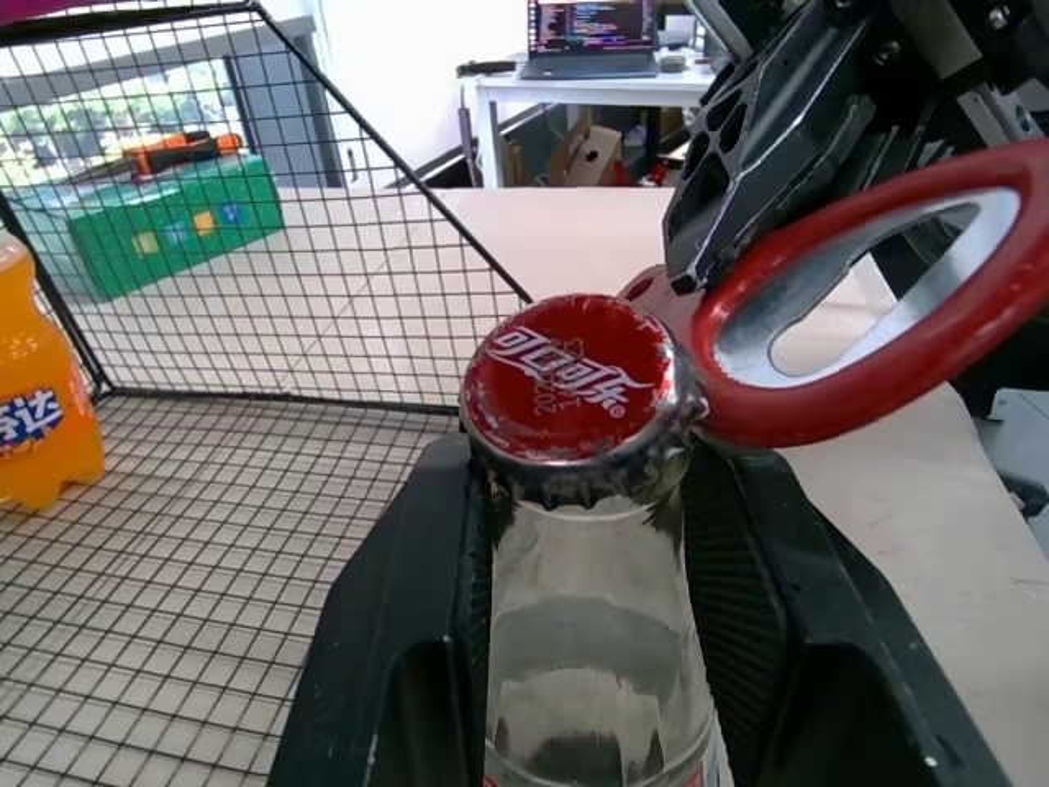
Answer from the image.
For this image, determine the depth of the cap at (581, 400).
7.2 cm

The cap at (581, 400) — how wide is it in reality?
2.6 cm

Can you tell how far the red bottle opener at (989, 282) is from the camera?
5.6 cm

How far is the cap at (581, 400) from the red bottle opener at (989, 282)?
4.0 cm

